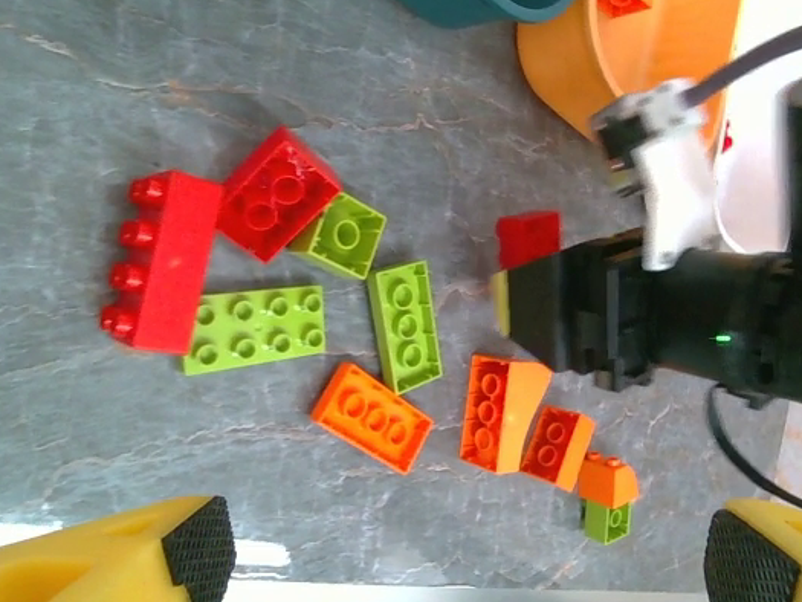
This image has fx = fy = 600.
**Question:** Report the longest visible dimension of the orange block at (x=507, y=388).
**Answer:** Roughly 6.4 cm at its longest.

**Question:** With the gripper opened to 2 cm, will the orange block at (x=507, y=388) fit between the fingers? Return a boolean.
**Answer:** false

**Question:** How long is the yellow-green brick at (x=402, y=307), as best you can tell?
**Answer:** Around 6.4 cm, longest side.

